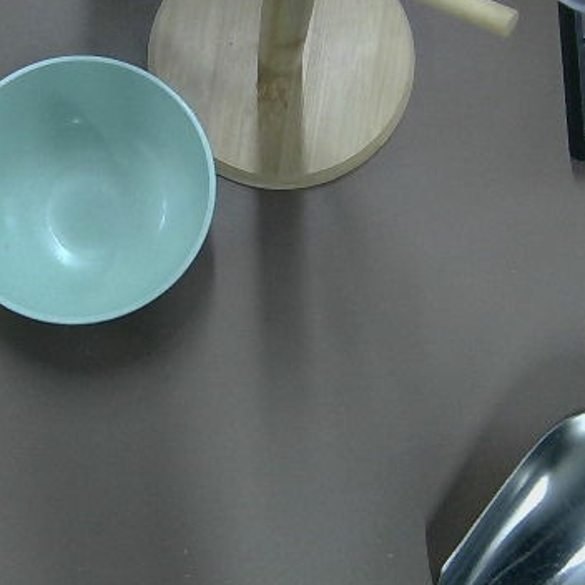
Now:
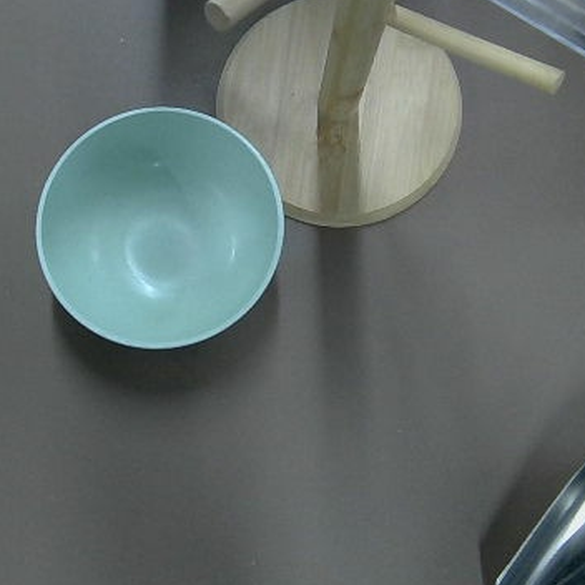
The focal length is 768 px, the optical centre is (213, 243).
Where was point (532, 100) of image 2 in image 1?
[490, 51]
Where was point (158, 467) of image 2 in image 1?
[83, 451]
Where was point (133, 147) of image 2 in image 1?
[52, 100]
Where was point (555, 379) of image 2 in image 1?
[509, 352]
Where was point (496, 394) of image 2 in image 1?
[446, 369]
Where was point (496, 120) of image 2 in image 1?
[451, 73]
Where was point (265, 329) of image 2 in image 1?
[199, 301]
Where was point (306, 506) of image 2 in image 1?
[243, 490]
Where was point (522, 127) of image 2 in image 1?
[479, 80]
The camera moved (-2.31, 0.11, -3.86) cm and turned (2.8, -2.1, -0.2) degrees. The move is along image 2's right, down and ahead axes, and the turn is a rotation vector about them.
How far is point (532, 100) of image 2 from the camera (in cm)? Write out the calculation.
Same point in image 1: (490, 51)
Lens distortion: small
With the camera's turn undone = (490, 51) rotated by (-2.8, 2.1, 0.2) degrees = (520, 89)
Shift in x = 520 − 532 = -12 px
Pixels from centre = 520 − 213 = 307 px
Depth = (focal length × move right − pixels from centre × move ahead) ÷ shift = (768 × (-2.31) − 307 × (-3.86)) ÷ (-12) = (-1774.08 − (-1185.02)) ÷ (-12) = -589.06 ÷ (-12) = 49.1 cm
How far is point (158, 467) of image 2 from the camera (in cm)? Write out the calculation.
Same point in image 1: (83, 451)
Lens distortion: small
With the camera's turn undone = (83, 451) rotated by (-2.8, 2.1, 0.2) degrees = (109, 490)
Shift in x = 109 − 158 = -49 px
Pixels from centre = 109 − 213 = -104 px
Depth = (focal length × move right − pixels from centre × move ahead) ÷ shift = (768 × (-2.31) − (-104) × (-3.86)) ÷ (-49) = (-1774.08 − 401.44) ÷ (-49) = -2175.52 ÷ (-49) = 44.4 cm
